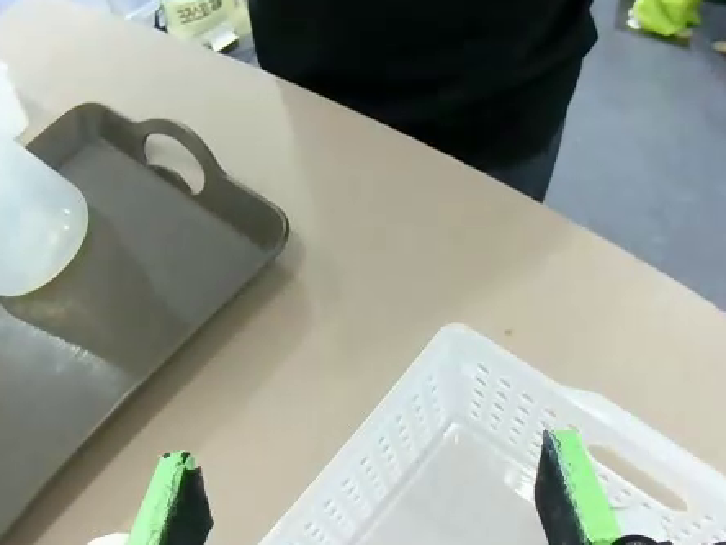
[request] Quick one: depth of the surface at (666, 427)?
a. 0.299m b. 0.173m c. 0.100m
[reply] a
[request] How far into the scene is the surface at (219, 367), counting from the camera?
a. 0.657m b. 1.196m c. 0.361m d. 2.175m
[reply] c
[request] Could you estimate how far the surface at (656, 190) is from the camera?
a. 2.646m b. 1.528m c. 4.581m d. 0.882m
[reply] b
[request] How far is the surface at (89, 511) from where the picture was taken?
a. 0.560m b. 1.810m c. 1.007m d. 0.312m
[reply] d
[request] What's the depth to the surface at (49, 526)?
a. 0.307m b. 0.139m c. 0.207m d. 0.457m
[reply] a
[request] Say whether the surface at (226, 445) is located less than 0.18m from the camera that shot this.
a. Yes b. No
[reply] b
